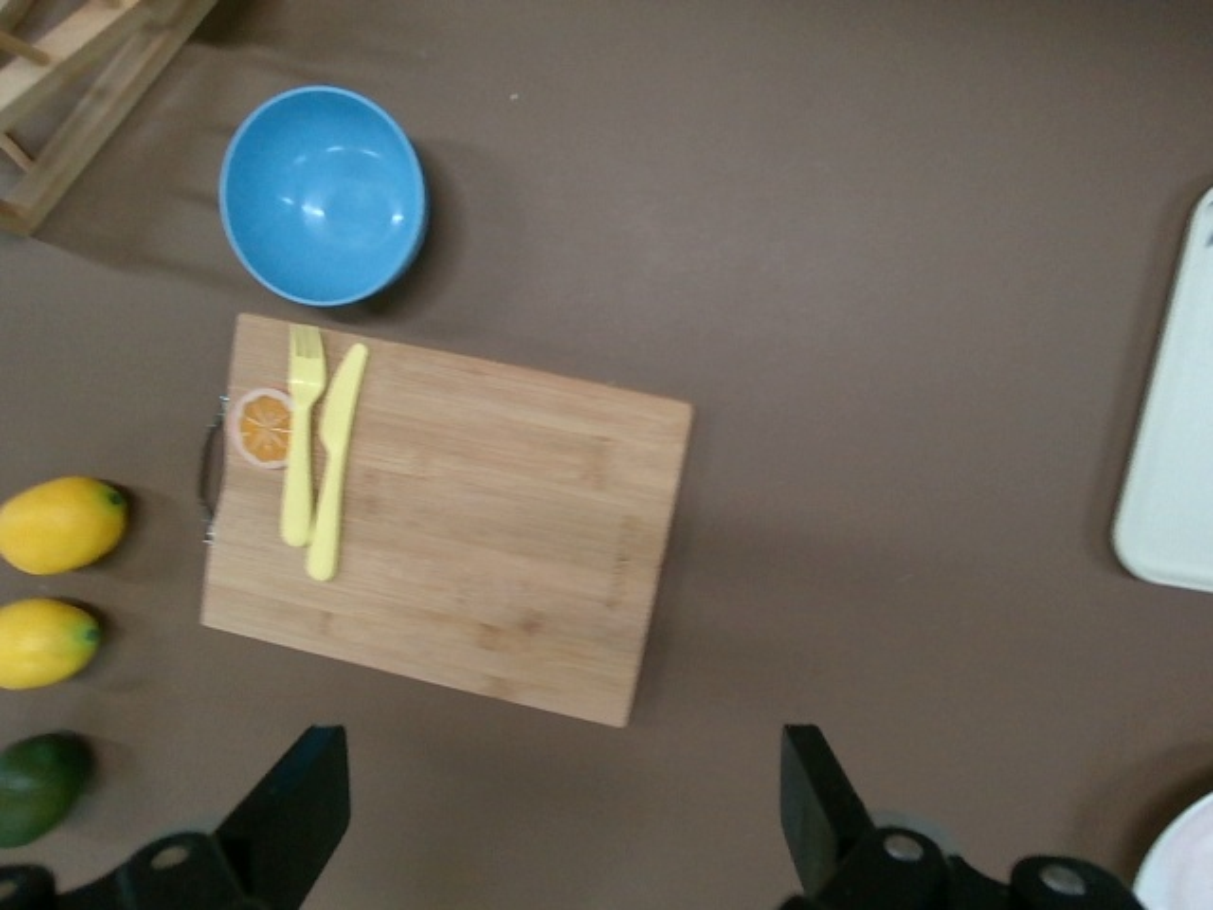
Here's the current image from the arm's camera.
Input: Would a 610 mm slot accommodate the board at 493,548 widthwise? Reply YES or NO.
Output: YES
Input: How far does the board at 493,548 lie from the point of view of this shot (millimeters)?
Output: Roughly 526 mm
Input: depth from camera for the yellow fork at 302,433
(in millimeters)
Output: Roughly 523 mm
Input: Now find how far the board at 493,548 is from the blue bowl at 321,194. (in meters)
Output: Roughly 0.275 m
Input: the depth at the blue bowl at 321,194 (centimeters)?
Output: Roughly 50.8 cm
